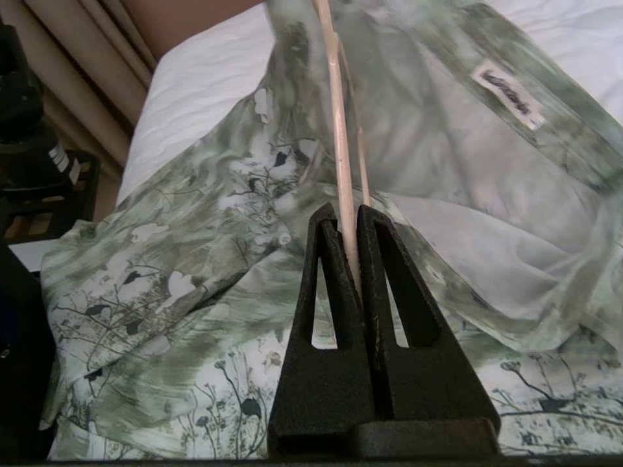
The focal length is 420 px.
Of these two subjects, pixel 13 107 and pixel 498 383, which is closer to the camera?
pixel 498 383

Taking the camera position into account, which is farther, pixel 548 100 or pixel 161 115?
pixel 161 115

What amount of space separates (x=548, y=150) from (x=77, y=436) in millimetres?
395

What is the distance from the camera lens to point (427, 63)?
0.906 feet

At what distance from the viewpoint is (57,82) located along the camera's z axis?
1240 millimetres

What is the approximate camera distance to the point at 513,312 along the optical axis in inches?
9.80

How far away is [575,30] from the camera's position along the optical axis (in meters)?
0.41

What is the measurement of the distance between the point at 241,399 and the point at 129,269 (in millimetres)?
196

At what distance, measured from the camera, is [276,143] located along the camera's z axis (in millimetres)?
429

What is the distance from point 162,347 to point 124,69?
1264mm

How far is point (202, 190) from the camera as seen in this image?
1.555ft

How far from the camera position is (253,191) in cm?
40.3

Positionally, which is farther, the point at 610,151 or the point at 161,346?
the point at 161,346

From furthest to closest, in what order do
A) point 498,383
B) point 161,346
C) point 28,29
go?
point 28,29 > point 161,346 > point 498,383

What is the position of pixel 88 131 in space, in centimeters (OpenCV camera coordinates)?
(-70.3, -32.0, 132.8)

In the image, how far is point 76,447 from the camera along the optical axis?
31.9 centimetres

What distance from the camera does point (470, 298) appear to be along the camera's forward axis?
0.865ft

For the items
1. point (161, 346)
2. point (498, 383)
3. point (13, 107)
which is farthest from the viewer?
point (13, 107)

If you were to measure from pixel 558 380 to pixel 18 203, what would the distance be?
0.66m

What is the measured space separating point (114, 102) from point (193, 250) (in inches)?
47.32

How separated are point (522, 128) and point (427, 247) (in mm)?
98

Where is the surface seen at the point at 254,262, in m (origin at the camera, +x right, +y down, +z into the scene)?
(-0.047, 0.024, 0.349)

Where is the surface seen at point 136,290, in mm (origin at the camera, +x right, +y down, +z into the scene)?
(-163, 53, 391)
